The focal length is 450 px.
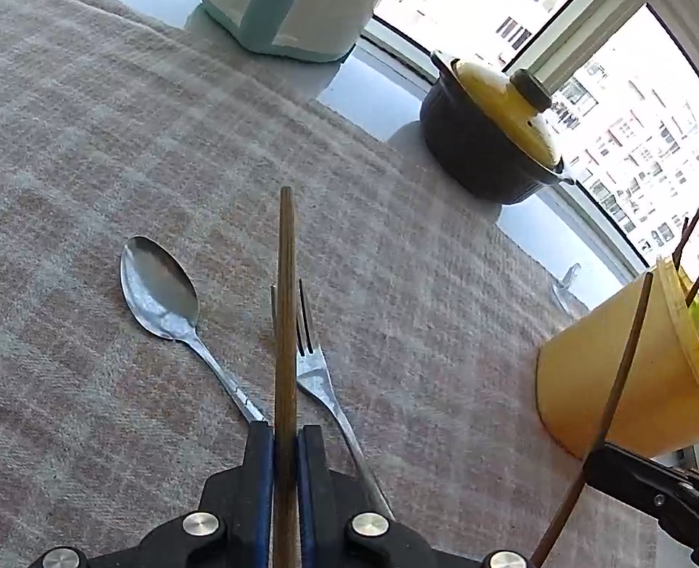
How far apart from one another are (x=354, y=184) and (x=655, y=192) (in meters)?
0.575

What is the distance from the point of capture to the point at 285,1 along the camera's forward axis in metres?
0.293

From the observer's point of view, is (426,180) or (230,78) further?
(426,180)

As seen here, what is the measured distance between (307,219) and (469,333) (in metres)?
0.138

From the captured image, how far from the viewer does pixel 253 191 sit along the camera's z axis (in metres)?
0.266

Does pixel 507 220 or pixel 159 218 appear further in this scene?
pixel 507 220

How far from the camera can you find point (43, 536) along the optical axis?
0.117 m

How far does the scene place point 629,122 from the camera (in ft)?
1.754

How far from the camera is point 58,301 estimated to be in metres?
0.167

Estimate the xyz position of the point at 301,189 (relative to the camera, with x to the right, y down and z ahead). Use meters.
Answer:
(-0.031, -0.062, 0.290)

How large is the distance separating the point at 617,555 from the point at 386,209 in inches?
14.45

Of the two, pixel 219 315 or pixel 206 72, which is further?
pixel 206 72

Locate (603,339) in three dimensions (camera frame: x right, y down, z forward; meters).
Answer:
(0.185, 0.035, 0.285)

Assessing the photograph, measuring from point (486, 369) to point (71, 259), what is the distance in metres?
0.267

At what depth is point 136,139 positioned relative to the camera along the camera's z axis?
0.782ft

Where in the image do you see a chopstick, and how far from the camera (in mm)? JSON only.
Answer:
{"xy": [285, 374], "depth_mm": 123}

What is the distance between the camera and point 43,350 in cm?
15.3

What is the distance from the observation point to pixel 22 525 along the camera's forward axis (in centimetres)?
11.4
